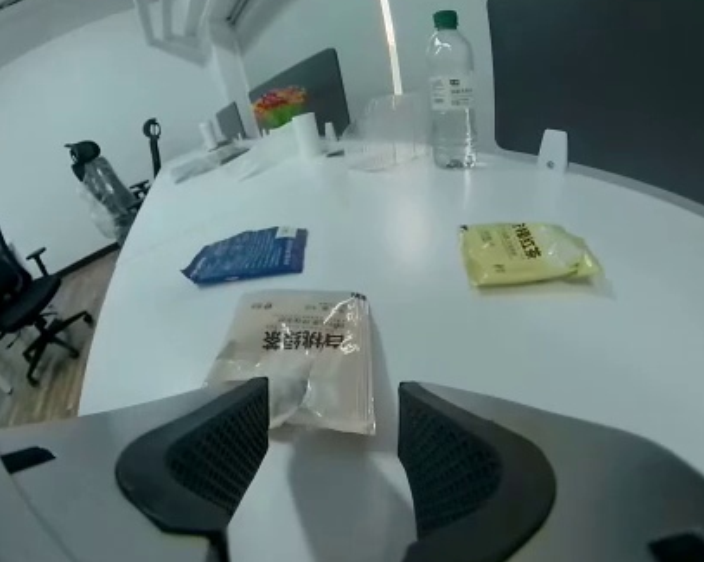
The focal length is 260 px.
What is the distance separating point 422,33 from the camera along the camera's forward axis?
57.6 cm

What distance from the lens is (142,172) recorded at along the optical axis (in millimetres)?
2203

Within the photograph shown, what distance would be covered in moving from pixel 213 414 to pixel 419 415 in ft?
0.213

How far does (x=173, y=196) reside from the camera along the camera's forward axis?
56.0 centimetres

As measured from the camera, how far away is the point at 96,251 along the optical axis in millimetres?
2263

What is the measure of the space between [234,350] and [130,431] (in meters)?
0.099

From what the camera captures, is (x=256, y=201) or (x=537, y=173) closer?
(x=537, y=173)

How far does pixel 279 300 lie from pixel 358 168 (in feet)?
1.051

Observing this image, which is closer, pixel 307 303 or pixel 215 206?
pixel 307 303

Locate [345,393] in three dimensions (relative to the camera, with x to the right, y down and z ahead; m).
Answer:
(-0.003, 0.052, 0.117)

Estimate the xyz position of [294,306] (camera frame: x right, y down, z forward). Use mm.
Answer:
(-35, 17, 161)

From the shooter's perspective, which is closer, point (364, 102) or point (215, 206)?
point (215, 206)

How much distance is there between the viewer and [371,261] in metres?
0.212

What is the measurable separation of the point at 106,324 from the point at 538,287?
367mm

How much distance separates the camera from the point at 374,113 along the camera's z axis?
1.336 ft

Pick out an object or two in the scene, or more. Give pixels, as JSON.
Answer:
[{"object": "beige packet", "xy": [303, 360]}]

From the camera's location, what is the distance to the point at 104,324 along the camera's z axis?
0.194m

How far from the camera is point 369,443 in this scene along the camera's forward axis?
4.24 inches
